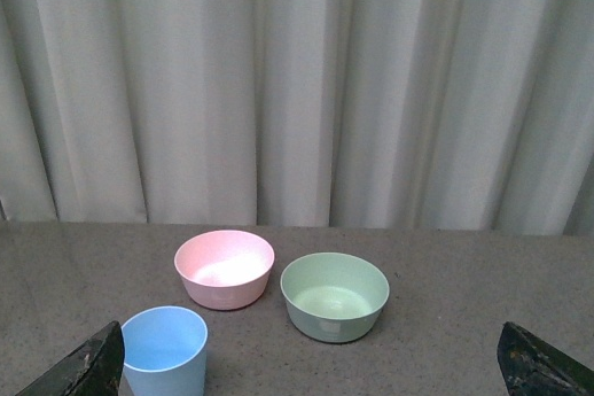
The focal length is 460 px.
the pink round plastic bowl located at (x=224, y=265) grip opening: 11.2 cm
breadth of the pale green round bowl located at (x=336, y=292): 11.3 cm
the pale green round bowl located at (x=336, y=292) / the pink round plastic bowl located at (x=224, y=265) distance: 15.2 cm
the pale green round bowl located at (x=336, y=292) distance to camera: 55.1 cm
